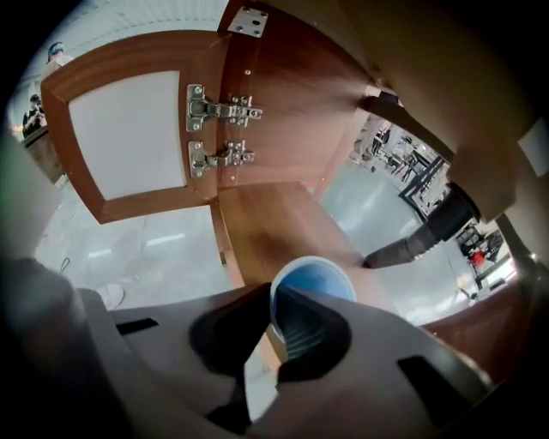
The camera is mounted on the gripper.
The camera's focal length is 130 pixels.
**Distance of the spot at pixel 227,155 relative to the brown shelf board @ 274,213 (m)?**
0.13

**How far from the camera would you say the spot at pixel 355,121 is (m)?**
0.26

**how far away is the spot at pixel 219,117 from the spot at pixel 218,151
Give it in m.**
0.06

**Which is nearer to the camera, would you say: the spot at pixel 197,137 or the brown shelf board @ 274,213?**
spot at pixel 197,137

**At what distance from the camera does the spot at pixel 227,155 appear (m)?**
0.18

